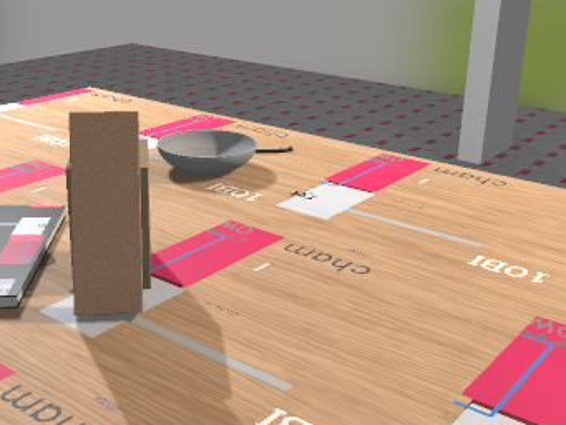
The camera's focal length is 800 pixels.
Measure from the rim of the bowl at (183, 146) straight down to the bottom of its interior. about 28 mm
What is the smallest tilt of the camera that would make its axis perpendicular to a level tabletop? about 69 deg
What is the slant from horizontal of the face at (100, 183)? about 72 deg
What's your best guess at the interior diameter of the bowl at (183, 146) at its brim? about 115 mm
